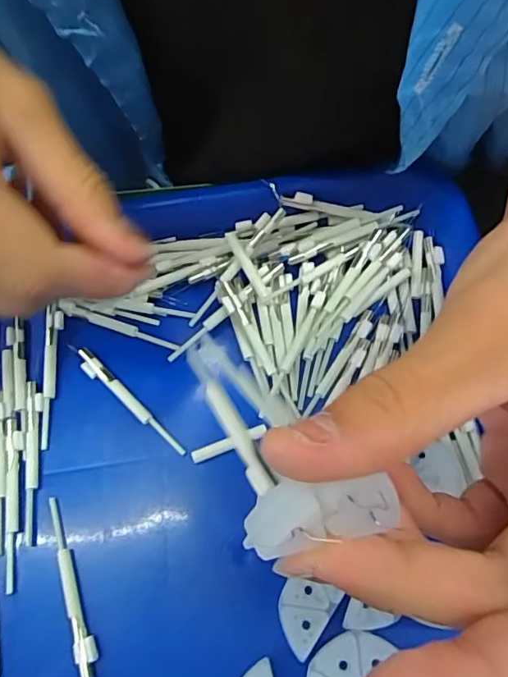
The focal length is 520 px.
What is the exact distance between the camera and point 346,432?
0.353 feet

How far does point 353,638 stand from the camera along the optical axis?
0.191 meters

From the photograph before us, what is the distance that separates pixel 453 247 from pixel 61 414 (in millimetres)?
197

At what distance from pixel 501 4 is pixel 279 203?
12.6 centimetres

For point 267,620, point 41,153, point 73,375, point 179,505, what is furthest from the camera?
point 73,375

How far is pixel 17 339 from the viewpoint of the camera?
0.812ft

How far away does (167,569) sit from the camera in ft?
0.685

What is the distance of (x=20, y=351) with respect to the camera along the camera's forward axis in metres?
0.246

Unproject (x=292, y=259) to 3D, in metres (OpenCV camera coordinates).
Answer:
(0.019, -0.038, 0.250)

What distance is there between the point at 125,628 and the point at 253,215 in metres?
0.186

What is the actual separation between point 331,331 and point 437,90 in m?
0.111

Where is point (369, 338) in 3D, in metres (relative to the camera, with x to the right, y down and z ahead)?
(0.053, 0.000, 0.236)

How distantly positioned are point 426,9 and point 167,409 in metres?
0.175

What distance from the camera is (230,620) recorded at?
0.199m

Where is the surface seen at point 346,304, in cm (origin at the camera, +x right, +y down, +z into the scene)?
(4.3, -1.6, 24.0)

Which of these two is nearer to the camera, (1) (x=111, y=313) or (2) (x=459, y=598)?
(2) (x=459, y=598)

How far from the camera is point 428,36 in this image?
0.148 m

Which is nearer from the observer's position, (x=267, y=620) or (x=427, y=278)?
(x=267, y=620)

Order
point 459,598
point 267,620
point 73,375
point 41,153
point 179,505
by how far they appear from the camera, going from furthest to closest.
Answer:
point 73,375 → point 179,505 → point 267,620 → point 41,153 → point 459,598

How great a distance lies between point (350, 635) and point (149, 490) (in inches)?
3.75

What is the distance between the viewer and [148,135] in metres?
0.265

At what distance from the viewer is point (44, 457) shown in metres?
0.228

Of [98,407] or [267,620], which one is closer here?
[267,620]
